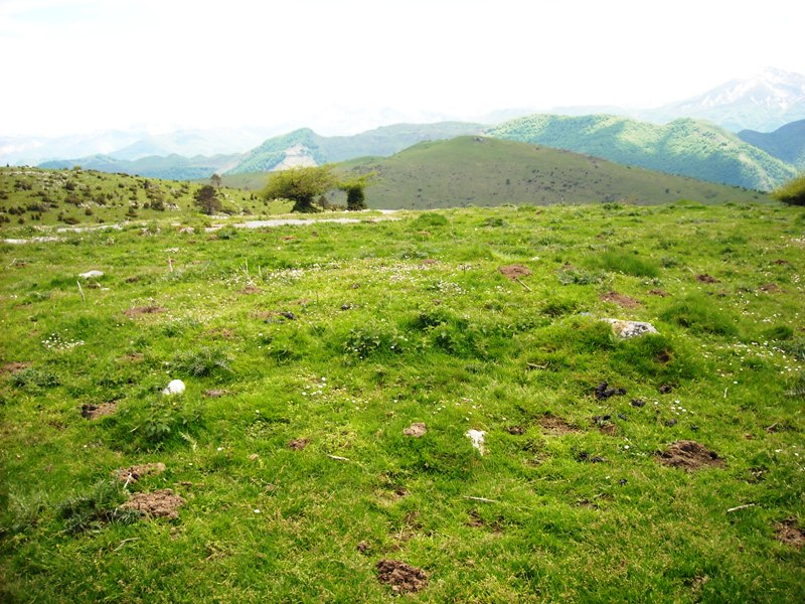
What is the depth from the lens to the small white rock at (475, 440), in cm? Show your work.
Opposite edges: (481, 430), (481, 455)
Real size across the view ≈ 14.5 cm
Size in pixels = 455 − 430 = 25 px
Focal length ≈ 810 px
Distance = focal length × real size / size in pixels = 810 × 14.5 / 25 = 469.8 cm
